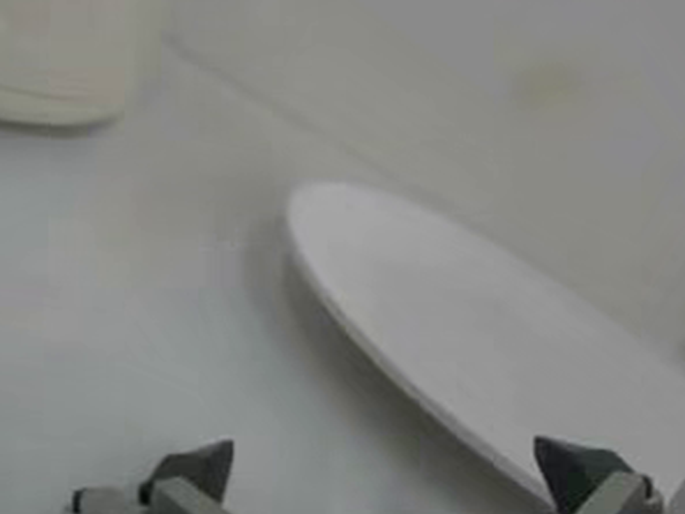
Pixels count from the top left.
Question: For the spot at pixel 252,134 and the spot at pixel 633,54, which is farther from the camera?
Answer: spot at pixel 633,54

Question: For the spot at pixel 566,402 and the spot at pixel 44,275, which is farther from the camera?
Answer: spot at pixel 566,402

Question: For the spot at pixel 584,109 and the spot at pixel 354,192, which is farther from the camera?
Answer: spot at pixel 584,109

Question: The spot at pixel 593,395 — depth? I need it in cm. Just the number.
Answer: 44.1

